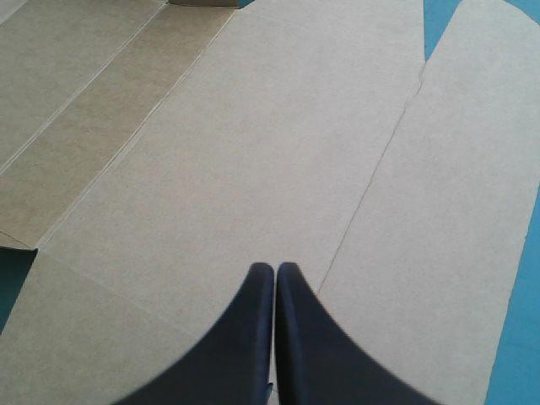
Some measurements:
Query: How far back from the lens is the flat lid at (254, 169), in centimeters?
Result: 30.9
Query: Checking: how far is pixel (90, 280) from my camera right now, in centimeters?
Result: 27.5
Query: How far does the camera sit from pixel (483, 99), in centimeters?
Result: 31.8
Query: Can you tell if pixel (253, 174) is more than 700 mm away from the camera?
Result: no
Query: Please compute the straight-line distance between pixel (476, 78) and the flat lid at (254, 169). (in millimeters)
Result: 189
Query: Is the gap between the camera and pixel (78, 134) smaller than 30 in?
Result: yes
